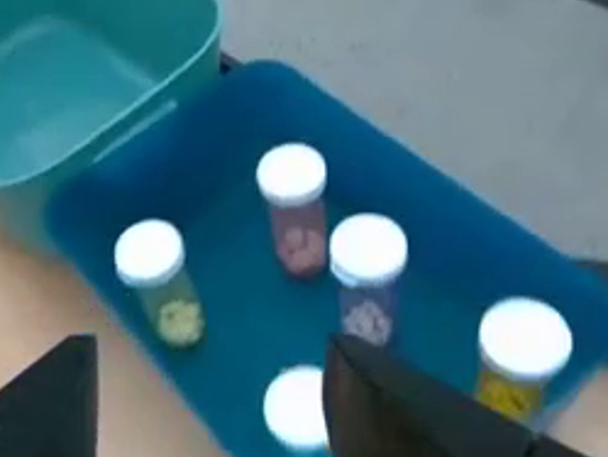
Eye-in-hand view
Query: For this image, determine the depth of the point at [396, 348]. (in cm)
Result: 33.4 cm
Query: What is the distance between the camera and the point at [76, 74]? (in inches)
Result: 17.7 in
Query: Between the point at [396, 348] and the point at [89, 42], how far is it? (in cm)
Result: 26.3 cm
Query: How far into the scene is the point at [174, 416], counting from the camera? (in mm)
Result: 323 mm
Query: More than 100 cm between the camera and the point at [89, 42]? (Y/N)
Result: N
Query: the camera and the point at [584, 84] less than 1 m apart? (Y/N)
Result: N
